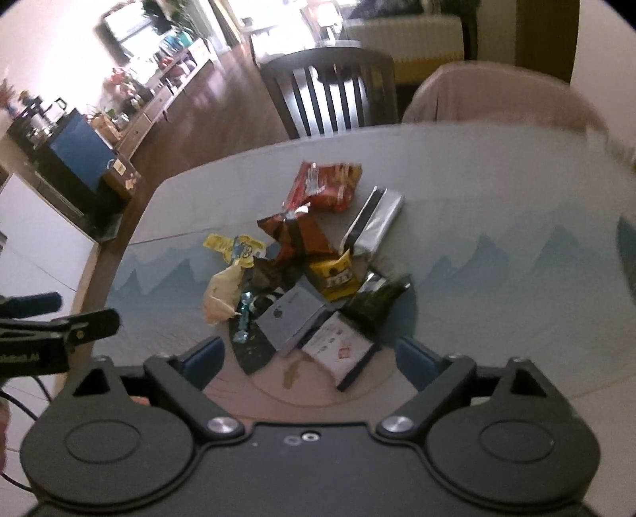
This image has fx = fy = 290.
At what distance from the camera does the surface at (136, 181) appear? No need to be exact. Tell me briefly. I'd estimate 81 inches.
From the camera's viewpoint, is the surface at (335, 325) closer in than the surface at (208, 92)? Yes or no? Yes.
Can you see whether the surface at (408, 458) or the surface at (369, 330) is farther from the camera? Tell me briefly. The surface at (369, 330) sits farther back.
